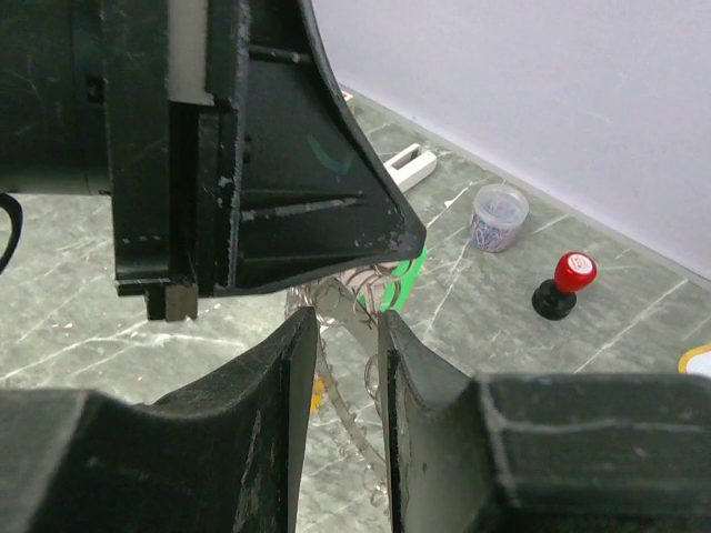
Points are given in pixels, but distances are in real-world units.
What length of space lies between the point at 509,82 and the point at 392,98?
0.643 ft

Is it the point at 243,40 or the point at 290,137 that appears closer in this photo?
the point at 243,40

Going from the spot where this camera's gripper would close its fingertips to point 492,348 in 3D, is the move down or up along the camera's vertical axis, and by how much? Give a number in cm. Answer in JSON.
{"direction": "down", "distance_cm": 6.9}

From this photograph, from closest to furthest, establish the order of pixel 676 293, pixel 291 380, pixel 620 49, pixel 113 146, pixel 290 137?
pixel 113 146 → pixel 291 380 → pixel 290 137 → pixel 620 49 → pixel 676 293

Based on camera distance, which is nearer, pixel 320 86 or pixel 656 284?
pixel 320 86

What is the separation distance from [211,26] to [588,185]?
0.570 meters

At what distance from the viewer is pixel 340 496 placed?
0.354 m

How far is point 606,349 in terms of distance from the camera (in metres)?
0.446

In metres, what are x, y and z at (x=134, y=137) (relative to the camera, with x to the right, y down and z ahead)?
(-0.042, -0.023, 0.079)

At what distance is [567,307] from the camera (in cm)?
44.9

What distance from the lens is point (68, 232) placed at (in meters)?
0.500

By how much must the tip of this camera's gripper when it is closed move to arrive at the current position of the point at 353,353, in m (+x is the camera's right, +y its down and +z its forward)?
(-0.007, 0.072, 0.280)

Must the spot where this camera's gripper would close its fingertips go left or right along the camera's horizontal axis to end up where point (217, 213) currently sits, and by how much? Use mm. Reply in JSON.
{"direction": "left", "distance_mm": 32}

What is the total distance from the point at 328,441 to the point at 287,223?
30.1cm

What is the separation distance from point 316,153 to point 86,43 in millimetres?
61

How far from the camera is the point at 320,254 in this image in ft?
0.464

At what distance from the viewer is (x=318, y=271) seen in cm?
13.8

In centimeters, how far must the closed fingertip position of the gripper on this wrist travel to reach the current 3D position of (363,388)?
27.8

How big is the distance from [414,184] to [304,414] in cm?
47.7

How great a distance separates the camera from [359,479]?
0.363 metres

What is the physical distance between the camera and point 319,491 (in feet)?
1.167

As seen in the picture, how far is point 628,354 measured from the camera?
17.42 inches

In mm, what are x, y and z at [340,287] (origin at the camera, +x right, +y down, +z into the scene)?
(-9, 9, 166)

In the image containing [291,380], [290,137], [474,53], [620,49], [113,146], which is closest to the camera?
[113,146]

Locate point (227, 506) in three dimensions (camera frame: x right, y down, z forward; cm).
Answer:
(-2.0, 3.5, 6.2)

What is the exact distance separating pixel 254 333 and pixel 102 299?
0.547 ft
